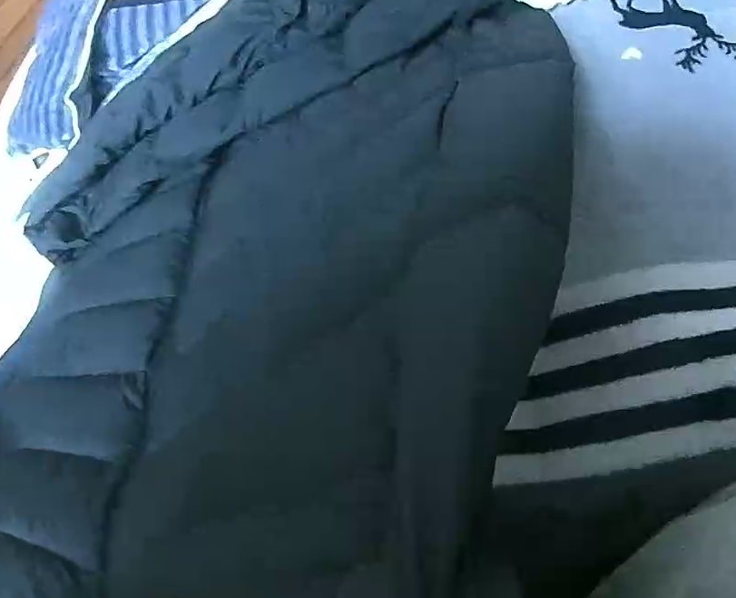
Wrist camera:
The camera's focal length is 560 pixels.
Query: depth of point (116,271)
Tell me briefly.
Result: It's 15.8 in away.
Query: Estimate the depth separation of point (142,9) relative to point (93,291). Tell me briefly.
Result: Depth difference is 19.8 in.
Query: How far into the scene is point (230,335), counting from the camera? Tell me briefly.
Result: I'd estimate 11.3 in.
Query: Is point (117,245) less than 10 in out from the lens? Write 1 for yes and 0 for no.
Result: 0
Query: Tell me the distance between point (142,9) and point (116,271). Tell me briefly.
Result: Around 30.9 in.
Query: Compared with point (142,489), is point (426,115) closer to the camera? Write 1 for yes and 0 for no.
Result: 0
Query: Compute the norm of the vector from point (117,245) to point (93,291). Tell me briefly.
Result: Around 1.7 in.
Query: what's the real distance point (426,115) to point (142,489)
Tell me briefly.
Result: Roughly 9.8 in in a straight line.
